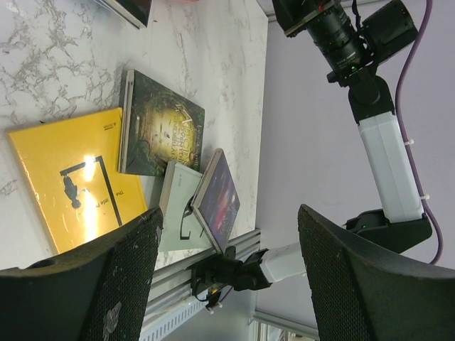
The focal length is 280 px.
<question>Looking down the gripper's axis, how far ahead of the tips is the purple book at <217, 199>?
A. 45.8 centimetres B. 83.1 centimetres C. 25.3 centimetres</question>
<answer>C.</answer>
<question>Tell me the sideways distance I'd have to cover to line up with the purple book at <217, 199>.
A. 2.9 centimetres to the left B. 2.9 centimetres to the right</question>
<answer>A.</answer>
